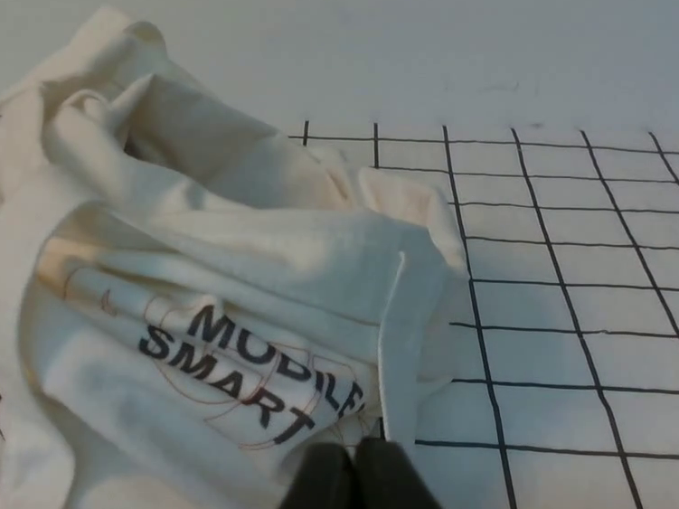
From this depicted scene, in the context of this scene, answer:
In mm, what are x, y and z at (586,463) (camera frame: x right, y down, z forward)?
(101, 86, 339)

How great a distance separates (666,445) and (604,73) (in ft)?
1.070

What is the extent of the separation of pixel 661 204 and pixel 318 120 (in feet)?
0.791

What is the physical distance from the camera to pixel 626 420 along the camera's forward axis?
0.363 metres

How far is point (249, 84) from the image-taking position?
1.914ft

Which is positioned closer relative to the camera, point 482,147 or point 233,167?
point 233,167

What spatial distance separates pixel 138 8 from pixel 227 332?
14.05 inches

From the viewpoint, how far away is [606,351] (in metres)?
0.405

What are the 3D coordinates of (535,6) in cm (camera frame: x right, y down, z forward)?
(13.1, -16.5, 56.1)

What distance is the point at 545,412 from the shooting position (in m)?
0.364

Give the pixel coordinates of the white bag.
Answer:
(183, 313)

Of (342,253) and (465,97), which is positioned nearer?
(342,253)

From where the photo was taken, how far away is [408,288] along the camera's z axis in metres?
0.289

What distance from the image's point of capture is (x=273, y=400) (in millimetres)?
255

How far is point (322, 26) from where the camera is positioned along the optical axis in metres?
0.560

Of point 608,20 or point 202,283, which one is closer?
point 202,283

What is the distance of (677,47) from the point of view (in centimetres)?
58.4

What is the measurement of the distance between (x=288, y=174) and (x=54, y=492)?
233mm
